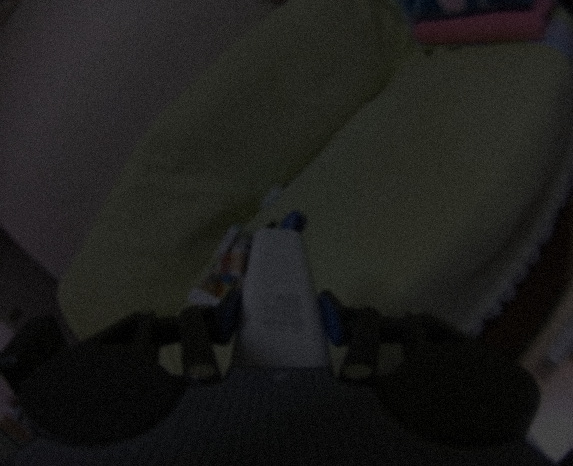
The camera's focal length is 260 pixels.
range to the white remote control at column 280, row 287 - 12.5 cm
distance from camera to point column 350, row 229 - 47.6 cm
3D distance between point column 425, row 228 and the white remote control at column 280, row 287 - 30.2 cm
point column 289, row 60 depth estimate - 73.7 cm
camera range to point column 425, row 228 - 34.5 cm
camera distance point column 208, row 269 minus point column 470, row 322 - 53.0 cm
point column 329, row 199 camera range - 59.9 cm
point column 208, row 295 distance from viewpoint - 68.8 cm
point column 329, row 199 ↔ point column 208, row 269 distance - 53.1 cm
